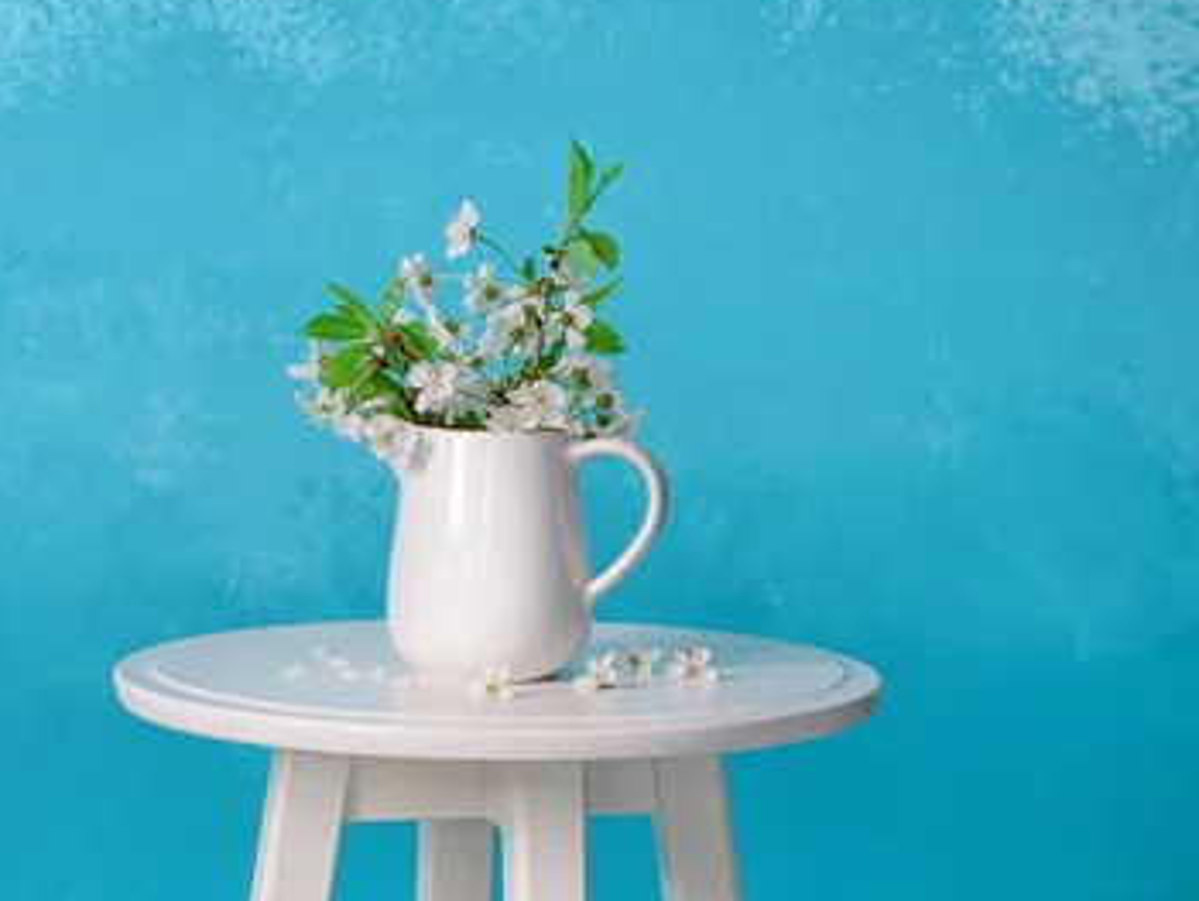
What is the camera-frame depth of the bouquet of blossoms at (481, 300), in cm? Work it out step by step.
Edges: (303, 334), (621, 337)
Physical span across the line of sight ≈ 19.9 cm
Span in pixels = √((621 − 303)² + (337 − 334)²) = 318 px
Focal length ≈ 2910 px
Depth = focal length × physical span / span in pixels = 2910 × 19.9 / 318 = 182.1 cm
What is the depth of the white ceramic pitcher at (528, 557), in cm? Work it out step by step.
Edges: (393, 535), (658, 535)
Physical span across the line of sight ≈ 16.4 cm
Span in pixels = 658 − 393 = 265 px
Depth = focal length × physical span / span in pixels = 2910 × 16.4 / 265 = 180.1 cm
